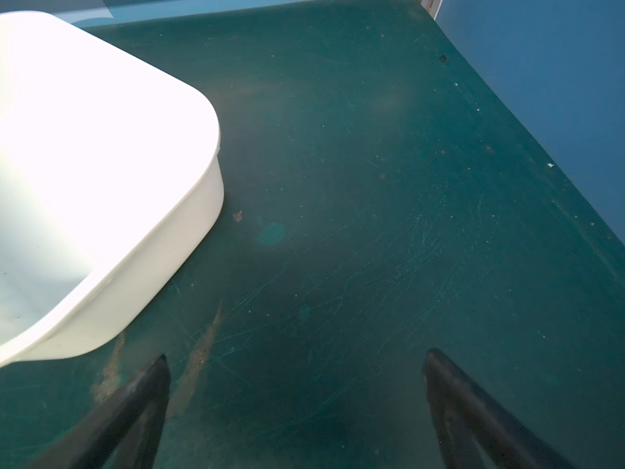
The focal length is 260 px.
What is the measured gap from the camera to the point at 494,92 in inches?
10.97

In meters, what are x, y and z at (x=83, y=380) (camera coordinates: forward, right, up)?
(0.138, -0.125, -0.074)

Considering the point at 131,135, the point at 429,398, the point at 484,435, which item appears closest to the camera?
the point at 484,435

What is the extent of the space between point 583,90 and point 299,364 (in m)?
0.29

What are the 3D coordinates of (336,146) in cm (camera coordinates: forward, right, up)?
(22.2, 1.9, 7.0)

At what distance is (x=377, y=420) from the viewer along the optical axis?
147mm

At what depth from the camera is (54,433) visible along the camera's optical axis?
0.13 meters

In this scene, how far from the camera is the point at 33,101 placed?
0.672 ft

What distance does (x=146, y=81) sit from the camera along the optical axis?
0.519 feet

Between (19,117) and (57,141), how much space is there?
0.05 m

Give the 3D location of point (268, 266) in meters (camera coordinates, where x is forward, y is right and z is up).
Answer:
(0.173, -0.030, -0.019)

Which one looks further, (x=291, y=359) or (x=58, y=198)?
(x=58, y=198)

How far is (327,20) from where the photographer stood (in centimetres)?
31.3

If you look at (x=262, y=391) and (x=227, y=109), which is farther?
(x=227, y=109)

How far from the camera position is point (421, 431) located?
14.7 cm

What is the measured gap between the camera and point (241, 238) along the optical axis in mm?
179

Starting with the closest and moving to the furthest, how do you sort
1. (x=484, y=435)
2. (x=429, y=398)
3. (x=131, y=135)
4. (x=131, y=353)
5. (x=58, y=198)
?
(x=484, y=435), (x=429, y=398), (x=131, y=353), (x=58, y=198), (x=131, y=135)

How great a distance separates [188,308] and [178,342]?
0.02 m

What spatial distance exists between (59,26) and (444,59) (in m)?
0.36

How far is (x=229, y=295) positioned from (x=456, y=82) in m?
0.30

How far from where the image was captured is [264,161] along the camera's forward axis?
0.21m

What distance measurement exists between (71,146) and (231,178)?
0.14m
